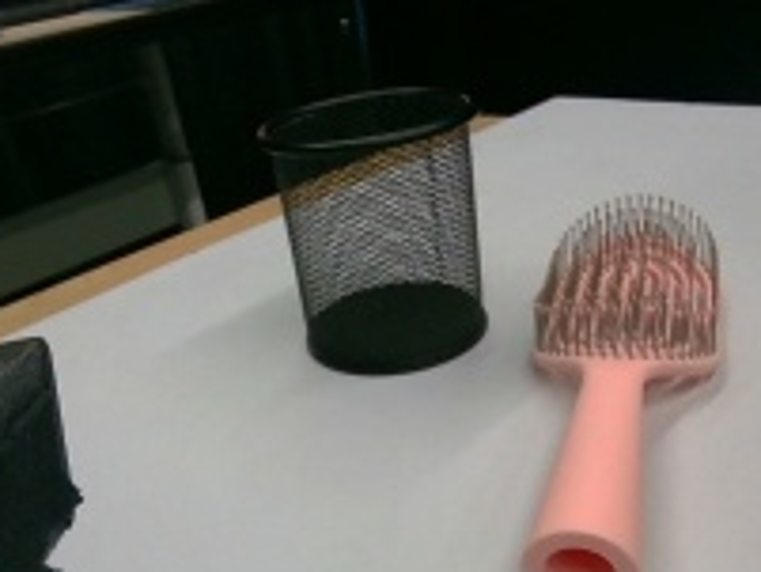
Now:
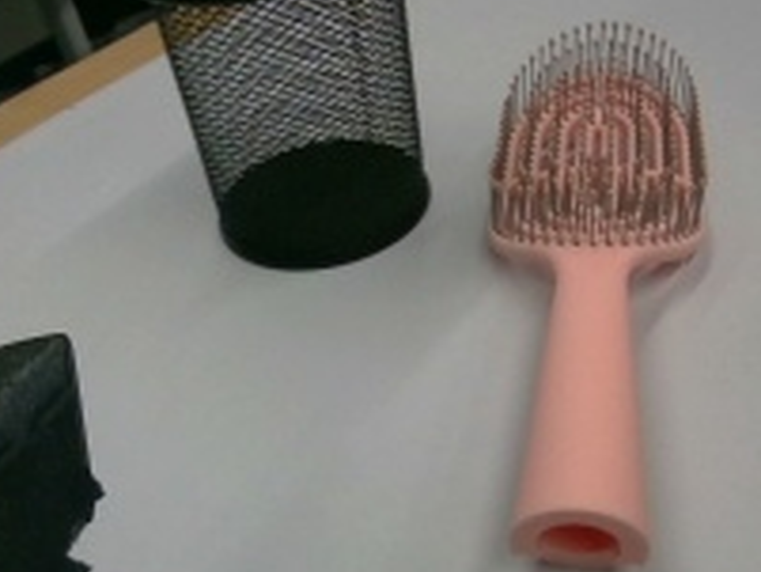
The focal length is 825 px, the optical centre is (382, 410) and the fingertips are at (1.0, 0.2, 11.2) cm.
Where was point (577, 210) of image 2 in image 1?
[606, 332]
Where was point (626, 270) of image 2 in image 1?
[644, 377]
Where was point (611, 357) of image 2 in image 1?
[622, 433]
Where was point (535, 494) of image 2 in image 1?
[544, 524]
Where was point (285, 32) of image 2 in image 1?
[377, 189]
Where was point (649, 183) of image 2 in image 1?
[671, 314]
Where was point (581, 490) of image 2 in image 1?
[583, 518]
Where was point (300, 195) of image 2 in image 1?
[378, 317]
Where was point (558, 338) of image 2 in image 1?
[578, 421]
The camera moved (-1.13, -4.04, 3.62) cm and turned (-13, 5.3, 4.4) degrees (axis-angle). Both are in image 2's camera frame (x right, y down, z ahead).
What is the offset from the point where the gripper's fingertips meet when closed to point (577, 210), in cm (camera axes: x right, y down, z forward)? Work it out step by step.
In image 1: (606, 332)
Lens distortion: small
With the camera's turn undone = (606, 332) rotated by (13, -5.3, -4.4) degrees = (521, 124)
Parallax in y = 124 − 210 = -86 px
Pixels from centre = 124 − 410 = -286 px
Depth = (focal length × move down − pixels from centre × move ahead) ÷ parallax = (825 × (-4.04) − (-286) × 3.62) ÷ (-86) = (-3333 − (-1035.32)) ÷ (-86) = -2297.68 ÷ (-86) = 26.7 cm
Right of the camera = (x − centre x) × depth ÷ focal length = (577 − 382) × 26.7 ÷ 825 = 6.3 cm
Down from the camera = (y − centre y) × depth ÷ focal length = (210 − 410) × 26.7 ÷ 825 = -6.5 cm
Offset = (right, down, depth) − fingertips = (6.3, -6.5, 26.7) − (1.0, 0.2, 11.2) = (5.3, -6.7, 15.5) cm
Would the fingertips close on that exact spot? no
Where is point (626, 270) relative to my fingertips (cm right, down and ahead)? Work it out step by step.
In image 1: (644, 377)
Lens distortion: small
With the camera's turn undone = (644, 377) rotated by (13, -5.3, -4.4) degrees = (560, 170)
Parallax in y = 170 − 270 = -100 px
Pixels from centre = 170 − 410 = -240 px
Depth = (focal length × move down − pixels from centre × move ahead) ÷ parallax = (825 × (-4.04) − (-240) × 3.62) ÷ (-100) = (-3333 − (-868.8)) ÷ (-100) = -2464.2 ÷ (-100) = 24.6 cm
Right of the camera = (x − centre x) × depth ÷ focal length = (626 − 382) × 24.6 ÷ 825 = 7.3 cm
Down from the camera = (y − centre y) × depth ÷ focal length = (270 − 410) × 24.6 ÷ 825 = -4.2 cm
Offset = (right, down, depth) − fingertips = (7.3, -4.2, 24.6) − (1.0, 0.2, 11.2) = (6.3, -4.4, 13.4) cm
Would the fingertips close on that exact spot? no
